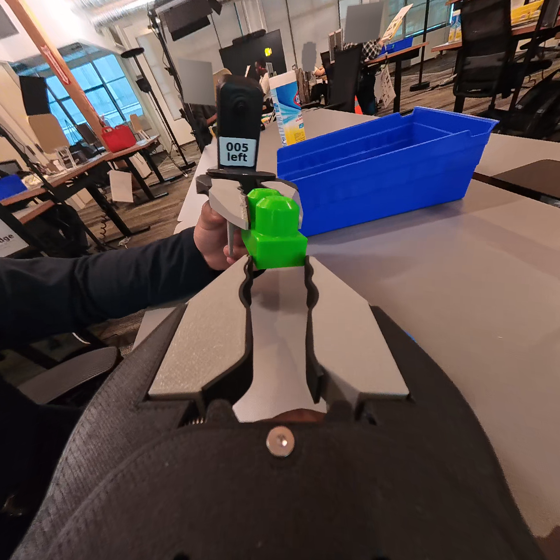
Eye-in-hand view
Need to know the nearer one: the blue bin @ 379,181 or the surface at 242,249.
the surface at 242,249
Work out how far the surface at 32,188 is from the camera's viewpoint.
162.0 cm
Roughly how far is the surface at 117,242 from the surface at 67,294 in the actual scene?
300.9 cm
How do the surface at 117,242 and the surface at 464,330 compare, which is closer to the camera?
the surface at 464,330
